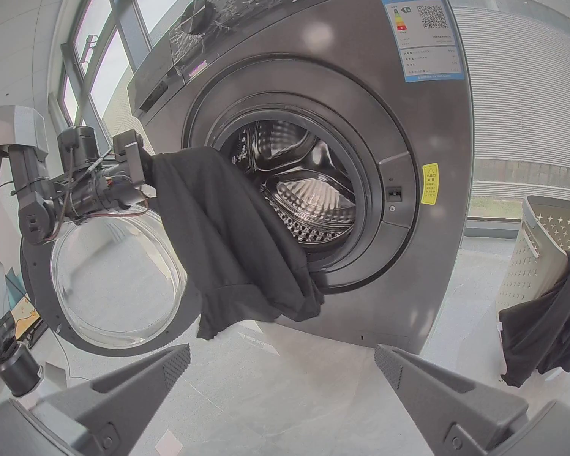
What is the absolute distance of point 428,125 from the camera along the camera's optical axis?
0.183 m

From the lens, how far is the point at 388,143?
0.221 metres

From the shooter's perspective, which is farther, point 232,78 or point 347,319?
point 347,319

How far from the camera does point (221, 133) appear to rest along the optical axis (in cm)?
32.0

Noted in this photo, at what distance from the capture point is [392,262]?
0.306 meters

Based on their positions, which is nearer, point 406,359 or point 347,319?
point 406,359

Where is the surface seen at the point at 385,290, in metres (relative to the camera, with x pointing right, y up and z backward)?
(0.194, -0.117, -0.343)

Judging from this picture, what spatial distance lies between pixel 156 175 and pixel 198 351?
70.9cm

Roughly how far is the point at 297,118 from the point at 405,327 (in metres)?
0.465

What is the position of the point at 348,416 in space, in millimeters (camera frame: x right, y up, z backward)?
(164, -460, -344)

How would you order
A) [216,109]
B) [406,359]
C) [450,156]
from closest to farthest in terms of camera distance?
[406,359], [450,156], [216,109]

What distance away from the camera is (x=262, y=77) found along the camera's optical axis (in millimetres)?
237

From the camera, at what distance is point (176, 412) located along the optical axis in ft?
1.387

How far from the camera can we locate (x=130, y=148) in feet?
0.601

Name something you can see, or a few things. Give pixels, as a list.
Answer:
- garment (231, 243)

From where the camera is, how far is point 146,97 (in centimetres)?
31.6

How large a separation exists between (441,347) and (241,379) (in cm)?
61.0

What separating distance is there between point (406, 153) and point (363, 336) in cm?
45.0
